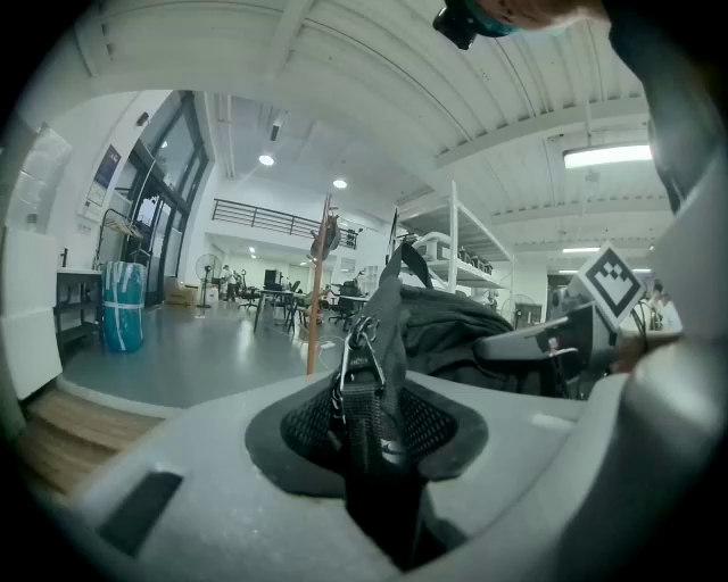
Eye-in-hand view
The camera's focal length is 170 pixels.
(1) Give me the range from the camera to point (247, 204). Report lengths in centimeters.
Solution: Its depth is about 497.7 centimeters.
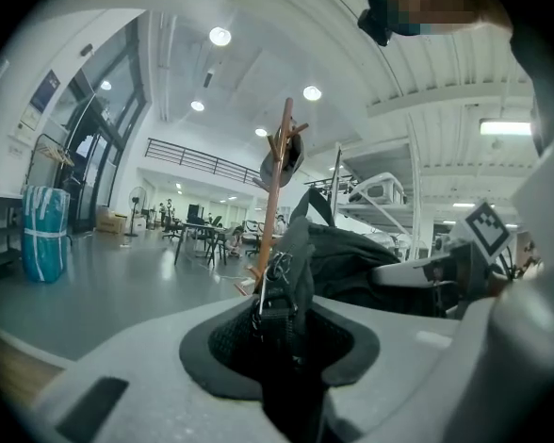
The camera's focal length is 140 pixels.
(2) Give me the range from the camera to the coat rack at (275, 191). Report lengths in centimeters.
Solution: Its depth is about 46.0 centimeters.
